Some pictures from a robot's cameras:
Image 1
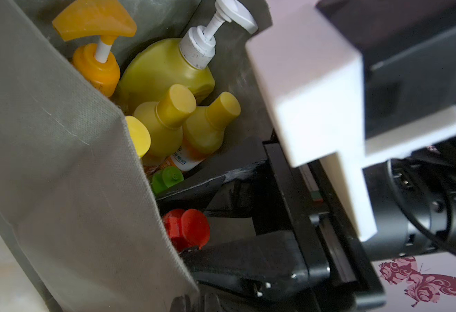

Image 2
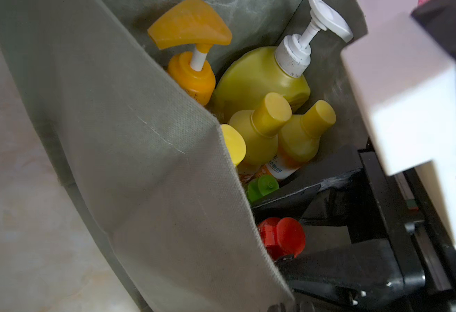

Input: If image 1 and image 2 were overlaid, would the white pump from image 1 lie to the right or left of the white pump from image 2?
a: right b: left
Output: b
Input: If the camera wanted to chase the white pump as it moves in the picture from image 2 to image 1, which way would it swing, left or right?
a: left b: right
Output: a
